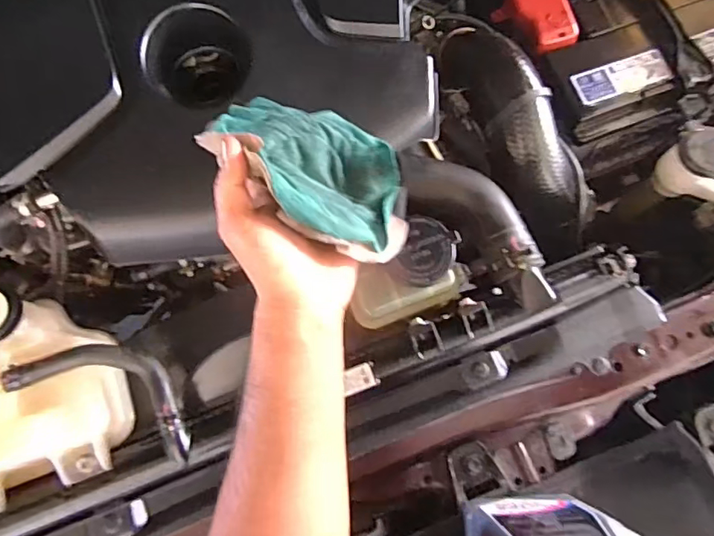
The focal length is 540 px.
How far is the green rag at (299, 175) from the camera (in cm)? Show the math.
Edge pixels: (196, 135), (400, 252)
True span ≈ 17.3 cm
Span in pixels = √((400 − 196)² + (252 − 135)²) = 235 px
Distance from the camera = focal length × true span ÷ span in pixels = 540 × 17.3 ÷ 235 = 39.8 cm
